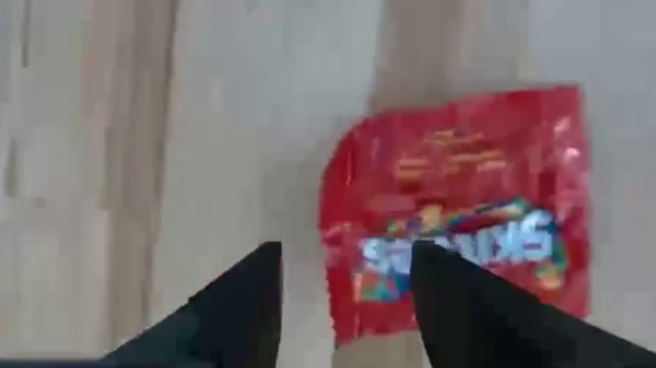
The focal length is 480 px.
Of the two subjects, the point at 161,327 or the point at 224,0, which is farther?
the point at 224,0

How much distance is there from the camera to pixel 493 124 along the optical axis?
0.149 metres

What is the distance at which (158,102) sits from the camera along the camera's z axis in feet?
0.578

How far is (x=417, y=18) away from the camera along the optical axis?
0.168 m

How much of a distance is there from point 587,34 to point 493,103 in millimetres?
47

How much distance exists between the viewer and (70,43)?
178 millimetres

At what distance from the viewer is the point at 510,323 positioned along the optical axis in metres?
0.069

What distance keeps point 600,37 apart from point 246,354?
6.27 inches

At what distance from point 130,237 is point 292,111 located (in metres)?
0.078

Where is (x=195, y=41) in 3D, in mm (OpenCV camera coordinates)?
(-49, -53, 175)

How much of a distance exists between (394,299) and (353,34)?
0.092 metres

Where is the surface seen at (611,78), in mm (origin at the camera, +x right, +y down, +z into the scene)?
(95, -36, 164)

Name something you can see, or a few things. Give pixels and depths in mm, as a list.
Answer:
- red candy packet (460, 215): 147 mm

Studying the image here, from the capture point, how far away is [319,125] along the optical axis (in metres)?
0.172

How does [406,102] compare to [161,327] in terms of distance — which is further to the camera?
[406,102]

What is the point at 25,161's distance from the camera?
181 mm

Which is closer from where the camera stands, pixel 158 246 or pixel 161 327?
pixel 161 327

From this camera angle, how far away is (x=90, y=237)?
0.590ft
